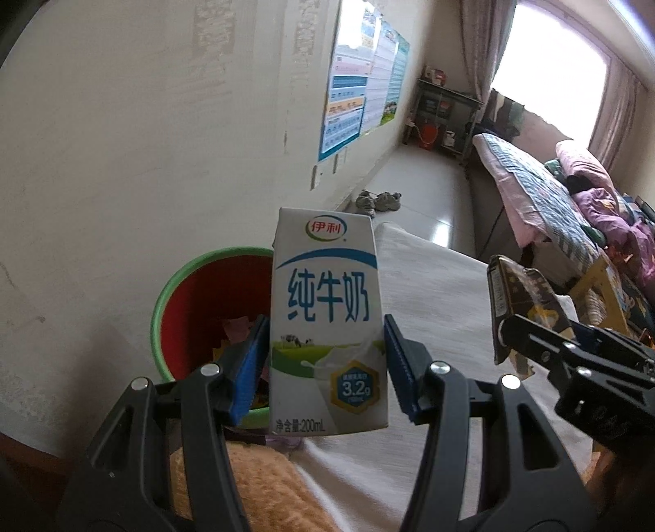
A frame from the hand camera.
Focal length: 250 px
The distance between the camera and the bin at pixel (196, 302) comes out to 34 cm.
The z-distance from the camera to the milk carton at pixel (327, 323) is 11 cm.
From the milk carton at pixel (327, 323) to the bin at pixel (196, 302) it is 30 cm.
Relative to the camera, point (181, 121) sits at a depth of 28 cm.
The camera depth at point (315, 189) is 86 cm.
